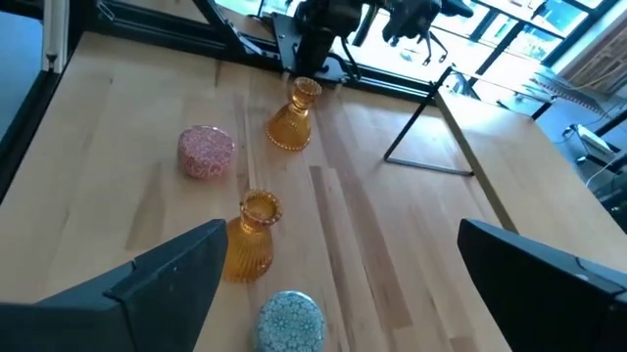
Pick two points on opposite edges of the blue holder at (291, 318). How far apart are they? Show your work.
True size: about 6.1 cm
Edges: (257, 320), (324, 320)
Size in the image = 324 - 257 = 67 px
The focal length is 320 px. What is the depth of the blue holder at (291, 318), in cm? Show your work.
Distance = focal length * true size / size in the image = 320 * 6.1 / 67 = 29.1 cm
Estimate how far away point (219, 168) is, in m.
0.37
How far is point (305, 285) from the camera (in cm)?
34.5
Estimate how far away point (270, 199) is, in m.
0.29
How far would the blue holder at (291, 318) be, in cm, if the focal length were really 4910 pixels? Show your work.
Distance = focal length * true size / size in the image = 4910 * 6.1 / 67 = 447.0 cm
